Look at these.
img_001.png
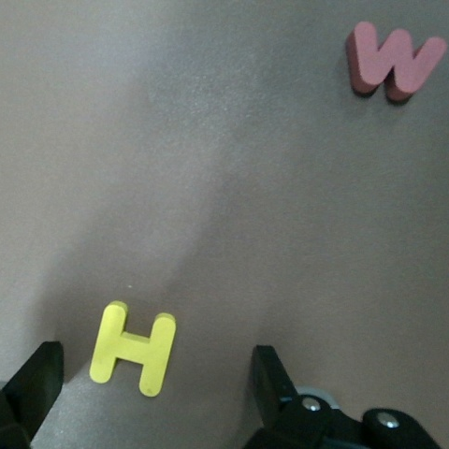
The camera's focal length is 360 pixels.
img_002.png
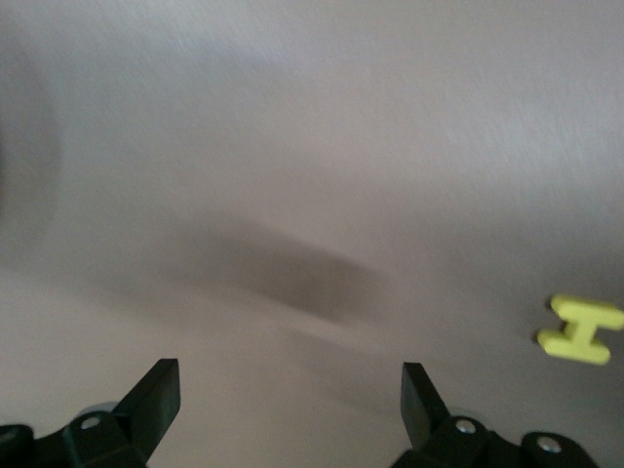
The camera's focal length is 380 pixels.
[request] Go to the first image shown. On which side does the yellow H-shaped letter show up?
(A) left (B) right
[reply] (A) left
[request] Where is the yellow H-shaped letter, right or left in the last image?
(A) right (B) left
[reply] (A) right
